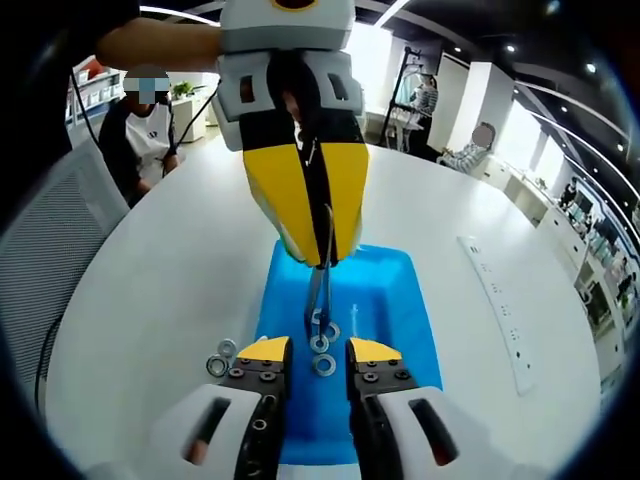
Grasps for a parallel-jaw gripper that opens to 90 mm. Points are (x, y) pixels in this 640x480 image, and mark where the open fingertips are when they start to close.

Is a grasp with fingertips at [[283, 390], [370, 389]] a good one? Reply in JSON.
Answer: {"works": false, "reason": "misses"}

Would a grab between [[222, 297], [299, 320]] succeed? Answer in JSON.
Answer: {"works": false, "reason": "finger_hits_object"}

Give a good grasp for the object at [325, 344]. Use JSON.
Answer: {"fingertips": [[281, 284], [355, 300]]}

